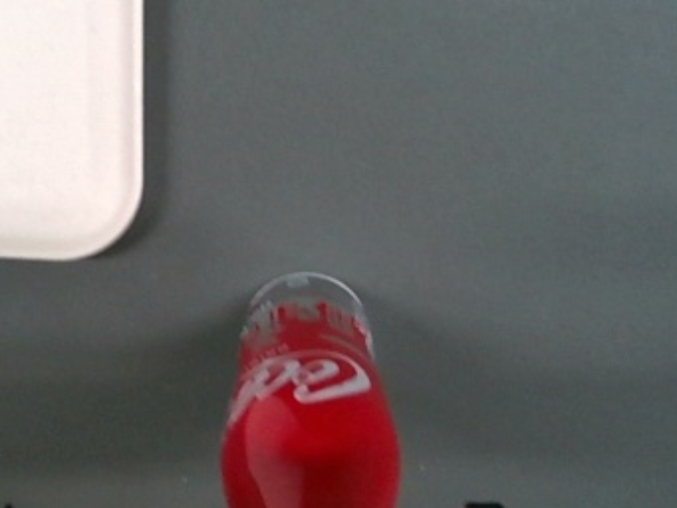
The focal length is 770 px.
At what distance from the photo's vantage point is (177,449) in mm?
324

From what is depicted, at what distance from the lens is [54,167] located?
29.1cm

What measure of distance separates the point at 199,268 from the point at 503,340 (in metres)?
0.129

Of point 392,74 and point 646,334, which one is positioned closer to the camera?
point 392,74

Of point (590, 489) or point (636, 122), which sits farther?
point (590, 489)

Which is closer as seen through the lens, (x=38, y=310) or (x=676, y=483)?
(x=38, y=310)

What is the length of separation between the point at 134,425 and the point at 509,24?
22.1 cm

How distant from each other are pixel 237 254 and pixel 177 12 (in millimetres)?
95

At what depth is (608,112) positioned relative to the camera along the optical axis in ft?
0.997

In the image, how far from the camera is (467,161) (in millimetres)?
304

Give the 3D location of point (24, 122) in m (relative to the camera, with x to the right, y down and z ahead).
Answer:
(-0.120, -0.051, 0.285)

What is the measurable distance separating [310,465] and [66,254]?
155mm

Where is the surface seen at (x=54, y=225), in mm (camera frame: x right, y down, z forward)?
(-113, -11, 296)

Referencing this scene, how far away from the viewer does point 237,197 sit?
0.984 ft

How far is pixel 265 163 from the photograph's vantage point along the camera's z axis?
297mm

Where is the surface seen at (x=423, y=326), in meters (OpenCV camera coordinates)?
(0.035, 0.030, 0.319)

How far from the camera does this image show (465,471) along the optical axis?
1.109 ft

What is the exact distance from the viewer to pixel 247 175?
29.8 cm

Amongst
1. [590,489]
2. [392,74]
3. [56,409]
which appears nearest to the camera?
[392,74]

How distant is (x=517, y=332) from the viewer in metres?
0.324

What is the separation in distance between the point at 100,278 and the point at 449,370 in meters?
0.149

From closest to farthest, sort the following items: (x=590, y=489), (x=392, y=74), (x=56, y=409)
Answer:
(x=392, y=74) < (x=56, y=409) < (x=590, y=489)

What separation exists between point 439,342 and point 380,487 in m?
0.133
